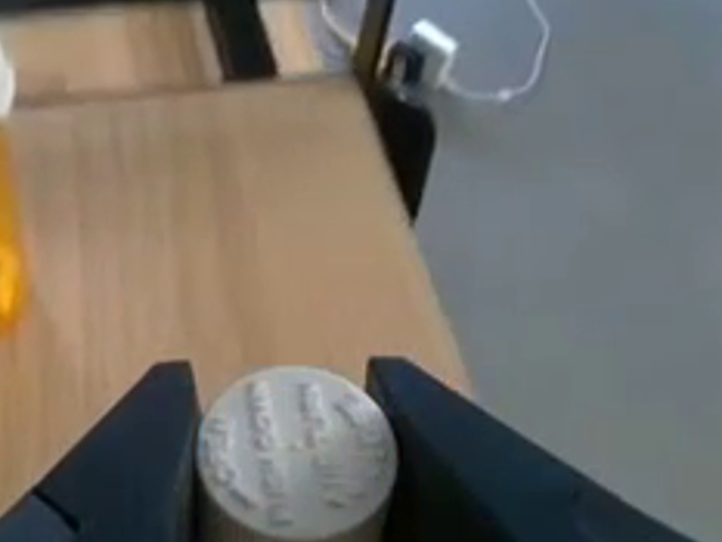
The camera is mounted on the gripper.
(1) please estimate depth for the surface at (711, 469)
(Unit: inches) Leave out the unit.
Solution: 53.8
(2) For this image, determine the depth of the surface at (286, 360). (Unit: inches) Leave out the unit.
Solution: 7.4
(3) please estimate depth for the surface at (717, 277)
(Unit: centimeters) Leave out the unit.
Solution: 155.6
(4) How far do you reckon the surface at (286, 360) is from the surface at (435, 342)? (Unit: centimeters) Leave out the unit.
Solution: 2.9
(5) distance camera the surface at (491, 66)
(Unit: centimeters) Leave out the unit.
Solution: 174.3
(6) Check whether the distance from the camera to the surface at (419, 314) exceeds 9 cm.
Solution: yes
